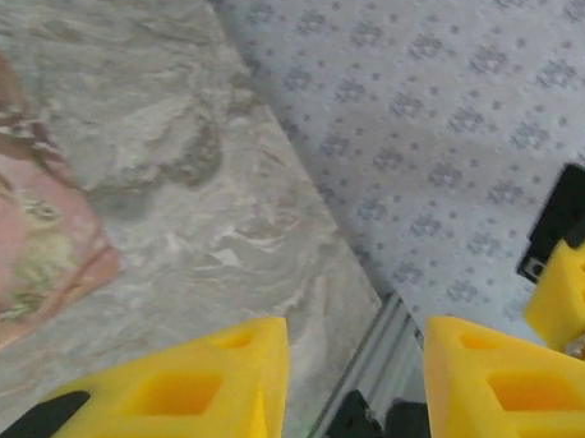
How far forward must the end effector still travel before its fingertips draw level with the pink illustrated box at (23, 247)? ~167 millimeters
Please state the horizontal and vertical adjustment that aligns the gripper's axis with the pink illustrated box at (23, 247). left 193 millimeters, down 102 millimeters
